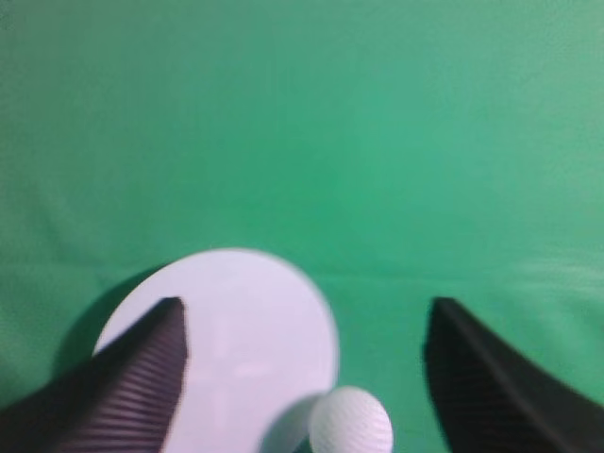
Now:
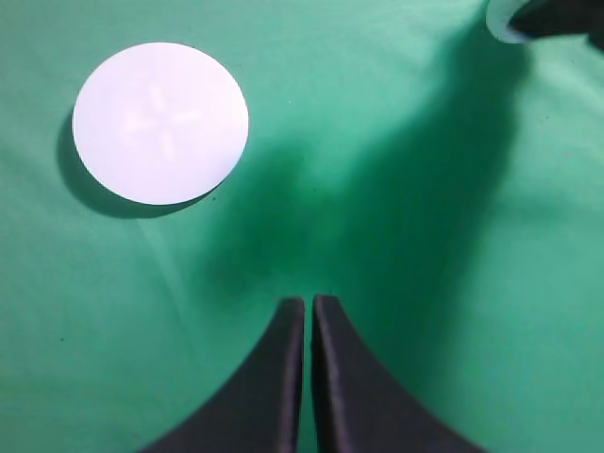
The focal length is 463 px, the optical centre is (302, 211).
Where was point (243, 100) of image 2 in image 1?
[341, 346]
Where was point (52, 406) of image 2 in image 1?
out of view
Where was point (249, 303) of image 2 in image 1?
out of view
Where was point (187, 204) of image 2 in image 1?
out of view
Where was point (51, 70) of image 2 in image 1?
[68, 232]
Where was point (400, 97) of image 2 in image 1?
hidden
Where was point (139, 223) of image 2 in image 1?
out of view
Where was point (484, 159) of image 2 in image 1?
out of view
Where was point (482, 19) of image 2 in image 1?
out of view
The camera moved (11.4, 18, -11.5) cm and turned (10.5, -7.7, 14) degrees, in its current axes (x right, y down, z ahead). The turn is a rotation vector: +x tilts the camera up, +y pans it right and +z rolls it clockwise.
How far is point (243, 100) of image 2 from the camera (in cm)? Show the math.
In image 1: (341, 346)
Lens distortion: small
Corrected for the turn = (341, 346) rotated by (-10.5, 7.7, -14) degrees = (456, 425)
Parallax in y = 425 − 100 = 325 px
Pixels from centre = 425 − 211 = 214 px
Depth = (focal length × move down − pixels from centre × move ahead) ÷ parallax = (463 × 18 − 214 × (-11.5)) ÷ 325 = (8334 − (-2461)) ÷ 325 = 10795 ÷ 325 = 33.2 cm
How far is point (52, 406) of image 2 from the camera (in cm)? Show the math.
In image 1: out of view, so can't triangulate
Estimated depth ≈ 30.1 cm
